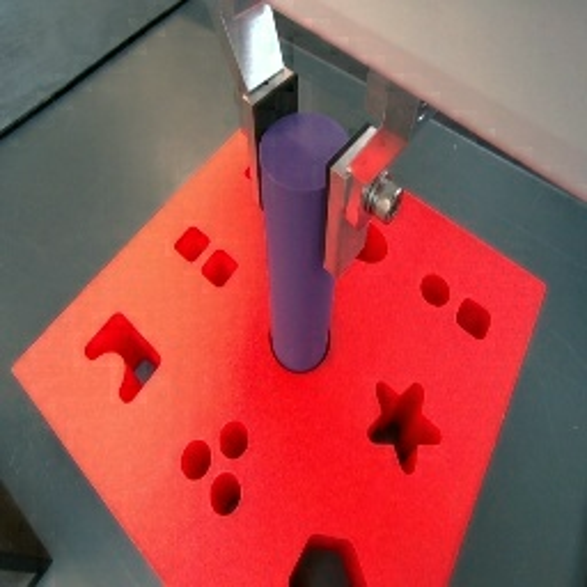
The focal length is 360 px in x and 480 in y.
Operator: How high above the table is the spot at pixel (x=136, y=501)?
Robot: 5.0 centimeters.
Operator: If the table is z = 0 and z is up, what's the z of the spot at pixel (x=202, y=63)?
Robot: 0.0 centimeters.
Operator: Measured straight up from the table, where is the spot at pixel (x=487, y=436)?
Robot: 5.2 centimeters.
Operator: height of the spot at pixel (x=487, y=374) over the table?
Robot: 5.1 centimeters.
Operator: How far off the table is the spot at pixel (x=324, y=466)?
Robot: 5.0 centimeters.
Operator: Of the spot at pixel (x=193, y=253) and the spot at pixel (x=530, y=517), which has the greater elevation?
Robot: The spot at pixel (x=193, y=253).
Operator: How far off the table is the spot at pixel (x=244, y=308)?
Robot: 4.8 centimeters.
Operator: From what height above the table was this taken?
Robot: 23.5 centimeters.
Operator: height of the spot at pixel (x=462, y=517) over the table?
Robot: 5.2 centimeters.
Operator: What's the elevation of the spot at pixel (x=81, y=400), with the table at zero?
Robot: 4.8 centimeters.
